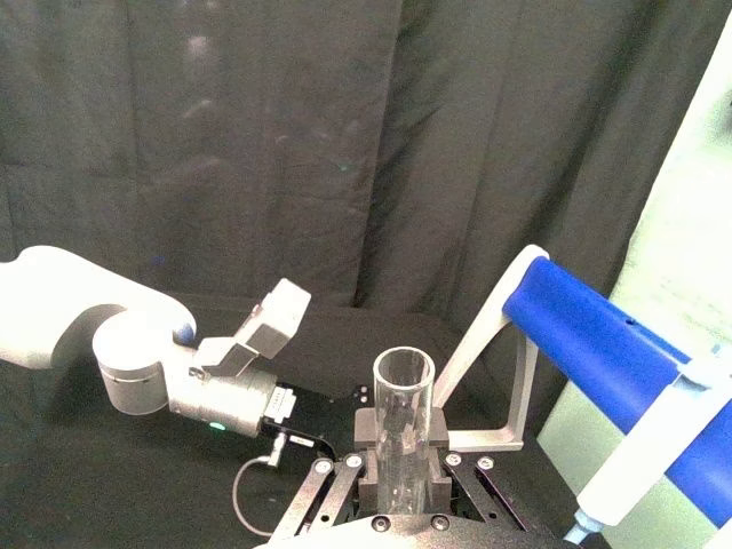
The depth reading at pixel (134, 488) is 43.1 cm.
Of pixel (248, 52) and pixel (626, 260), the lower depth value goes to pixel (248, 52).
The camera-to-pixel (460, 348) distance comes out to 51.2 cm.
